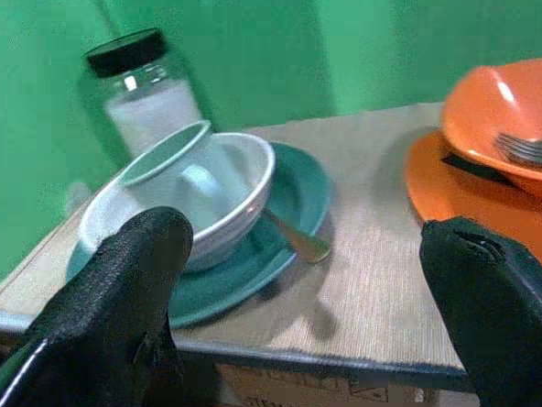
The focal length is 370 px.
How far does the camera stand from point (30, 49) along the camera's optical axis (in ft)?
1.329

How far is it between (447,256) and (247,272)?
0.186 metres

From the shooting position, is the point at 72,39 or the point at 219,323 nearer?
the point at 219,323

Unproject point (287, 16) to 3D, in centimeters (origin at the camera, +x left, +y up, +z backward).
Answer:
(-1.9, 21.2, -42.0)

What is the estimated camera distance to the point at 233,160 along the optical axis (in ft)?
1.032

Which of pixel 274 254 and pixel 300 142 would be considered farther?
pixel 300 142

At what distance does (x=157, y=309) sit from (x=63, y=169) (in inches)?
16.49

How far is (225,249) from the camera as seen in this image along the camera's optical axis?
263 mm

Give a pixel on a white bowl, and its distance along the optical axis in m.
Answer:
(230, 203), 0.255 m

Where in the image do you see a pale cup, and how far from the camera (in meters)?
[184, 170], 0.244 meters

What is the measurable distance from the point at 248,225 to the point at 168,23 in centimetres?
33.0

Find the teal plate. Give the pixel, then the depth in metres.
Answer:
[293,206], 0.309 metres

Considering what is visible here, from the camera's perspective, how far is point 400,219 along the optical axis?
11.26 inches

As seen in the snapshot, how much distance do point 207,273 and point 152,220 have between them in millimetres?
199

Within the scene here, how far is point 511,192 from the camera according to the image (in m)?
0.271

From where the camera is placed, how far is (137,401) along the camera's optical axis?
0.071 meters

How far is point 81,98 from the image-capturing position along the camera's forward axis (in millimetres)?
453

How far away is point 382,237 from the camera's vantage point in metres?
0.276

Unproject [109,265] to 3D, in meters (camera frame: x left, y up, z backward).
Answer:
(0.029, -0.011, -0.068)

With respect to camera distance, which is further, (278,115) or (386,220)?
(278,115)

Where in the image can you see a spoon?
[293, 239]
